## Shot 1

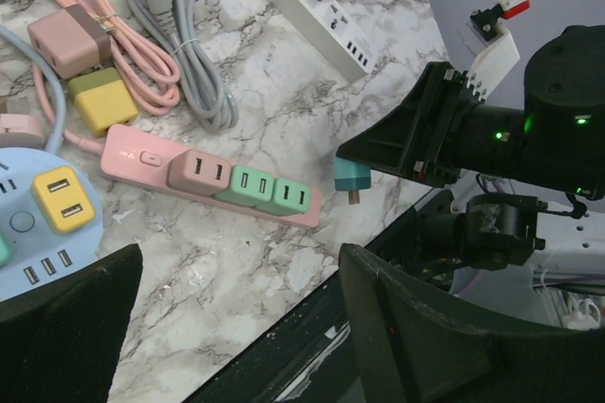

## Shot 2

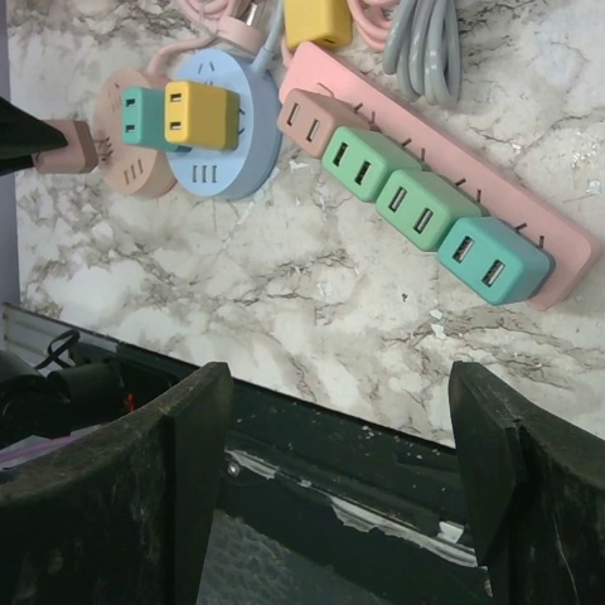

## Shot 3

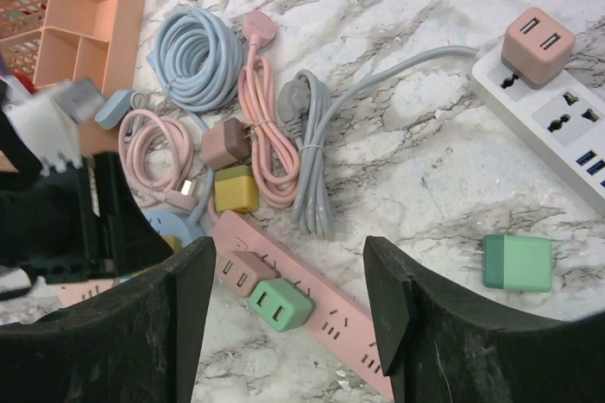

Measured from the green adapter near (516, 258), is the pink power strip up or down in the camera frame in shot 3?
Down
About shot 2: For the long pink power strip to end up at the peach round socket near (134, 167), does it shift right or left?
Left
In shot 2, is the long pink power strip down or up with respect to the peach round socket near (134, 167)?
Up
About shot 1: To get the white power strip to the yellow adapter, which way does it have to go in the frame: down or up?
Down
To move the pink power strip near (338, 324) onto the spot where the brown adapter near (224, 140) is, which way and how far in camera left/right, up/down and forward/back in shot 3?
Left: 11.1 cm, up: 16.7 cm, forward: 6.3 cm
